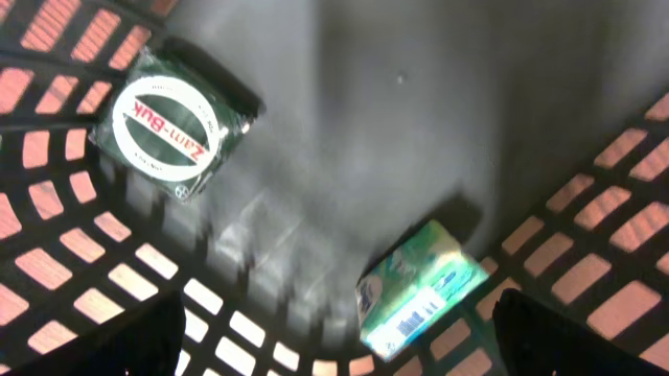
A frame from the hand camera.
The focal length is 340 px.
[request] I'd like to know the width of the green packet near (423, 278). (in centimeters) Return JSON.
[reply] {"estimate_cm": 4.9}
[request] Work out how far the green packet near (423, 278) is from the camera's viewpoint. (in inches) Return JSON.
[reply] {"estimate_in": 7.4}
